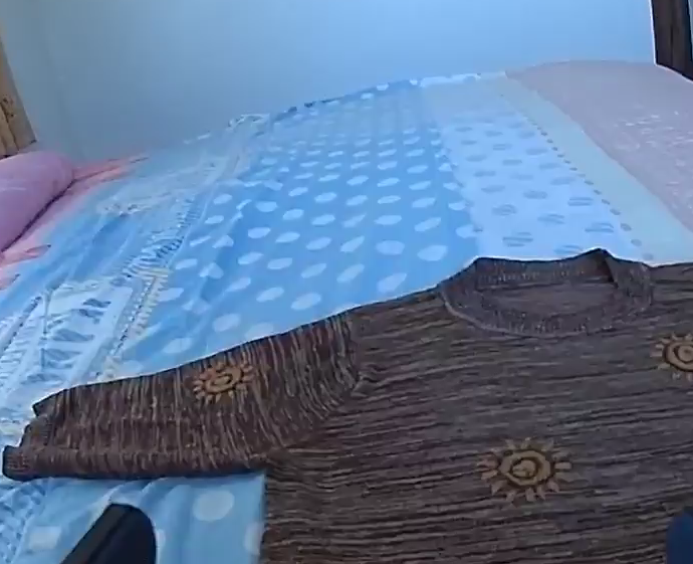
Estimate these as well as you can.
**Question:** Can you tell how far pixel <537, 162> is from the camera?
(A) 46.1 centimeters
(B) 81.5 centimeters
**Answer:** (B) 81.5 centimeters

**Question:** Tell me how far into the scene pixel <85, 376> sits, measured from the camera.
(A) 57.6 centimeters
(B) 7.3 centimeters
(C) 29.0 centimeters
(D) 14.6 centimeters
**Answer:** (A) 57.6 centimeters

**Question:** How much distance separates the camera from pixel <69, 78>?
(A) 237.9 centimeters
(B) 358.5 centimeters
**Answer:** (A) 237.9 centimeters

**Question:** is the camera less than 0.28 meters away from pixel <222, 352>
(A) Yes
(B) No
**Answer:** (B) No

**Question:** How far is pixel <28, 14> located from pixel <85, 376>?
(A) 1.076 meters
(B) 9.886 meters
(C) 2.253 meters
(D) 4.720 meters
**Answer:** (C) 2.253 meters

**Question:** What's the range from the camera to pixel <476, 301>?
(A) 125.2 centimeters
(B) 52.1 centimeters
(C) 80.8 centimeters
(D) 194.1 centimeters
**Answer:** (B) 52.1 centimeters

